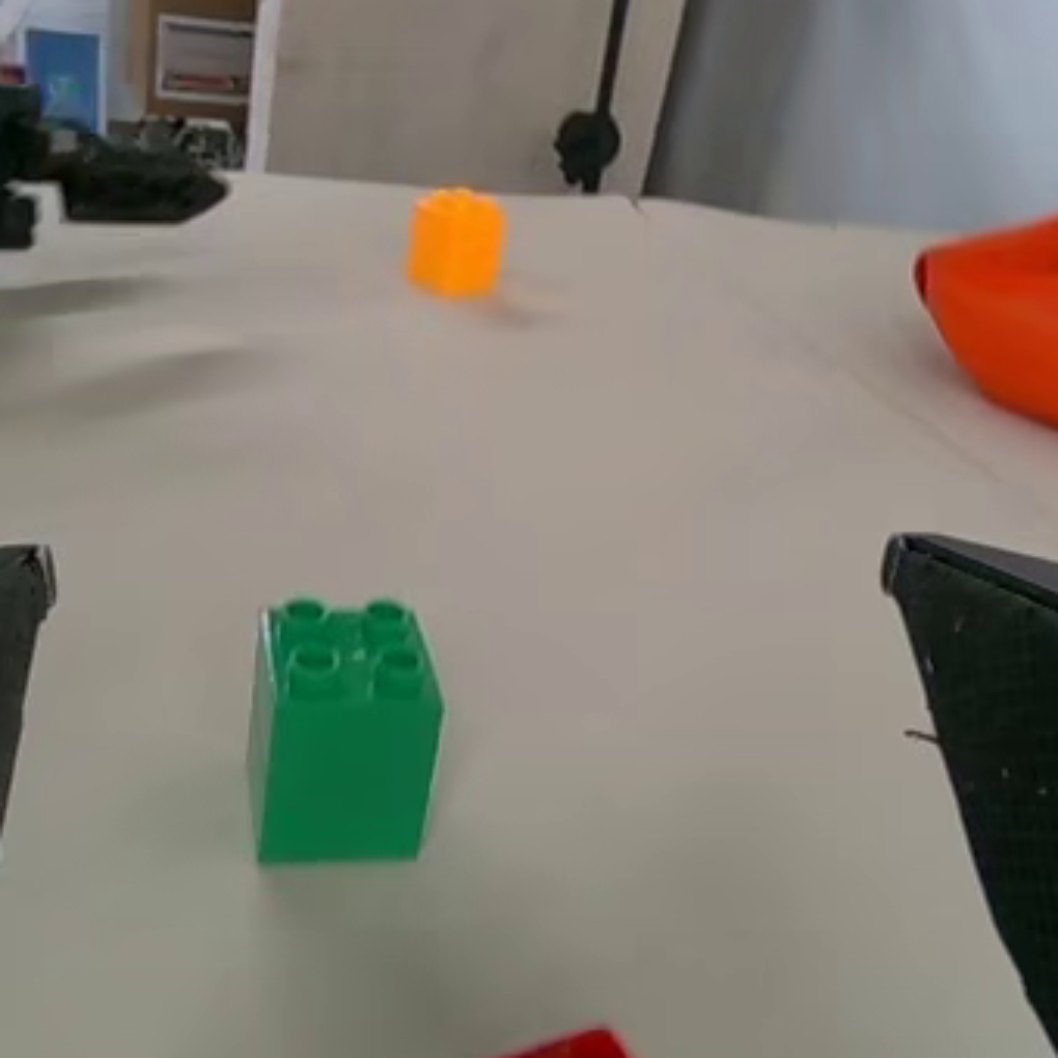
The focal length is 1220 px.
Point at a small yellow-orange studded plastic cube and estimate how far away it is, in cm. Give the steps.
Location: (455, 225)
Opposite edges: (455, 191), (455, 297)
Size in the image = 297 - 191 = 106 px
Physical size ≈ 4.8 cm
Depth = focal length * physical size / size in the image = 1220 * 4.8 / 106 = 55.2 cm
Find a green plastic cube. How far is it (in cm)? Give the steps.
Location: (346, 686)
Opposite edges: (346, 611), (346, 860)
Size in the image = 860 - 611 = 249 px
Physical size ≈ 4.8 cm
Depth = focal length * physical size / size in the image = 1220 * 4.8 / 249 = 23.5 cm
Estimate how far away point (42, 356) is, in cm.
43.6
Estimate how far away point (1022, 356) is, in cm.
51.4
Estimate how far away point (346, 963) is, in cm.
21.3
